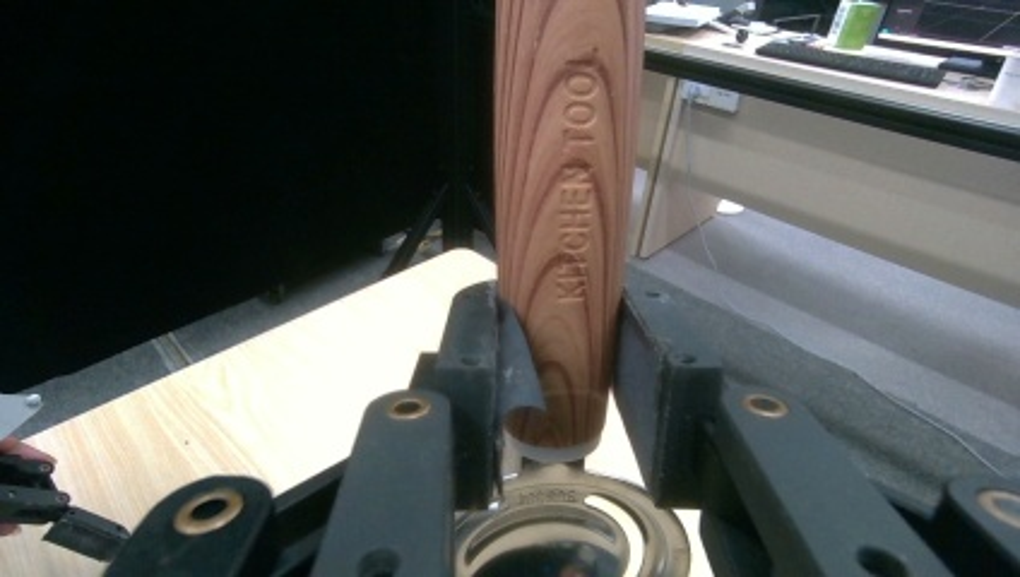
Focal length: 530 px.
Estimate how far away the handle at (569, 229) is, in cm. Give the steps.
True size ≈ 2.3 cm
Edges: (496, 227), (625, 231)
Apparent size = √((625 - 496)² + (231 - 227)²) = 129 px
Depth = focal length × true size / apparent size = 530 × 2.3 / 129 = 9.4 cm
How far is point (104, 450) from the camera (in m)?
0.429
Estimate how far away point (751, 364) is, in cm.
152.4
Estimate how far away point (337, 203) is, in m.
1.439
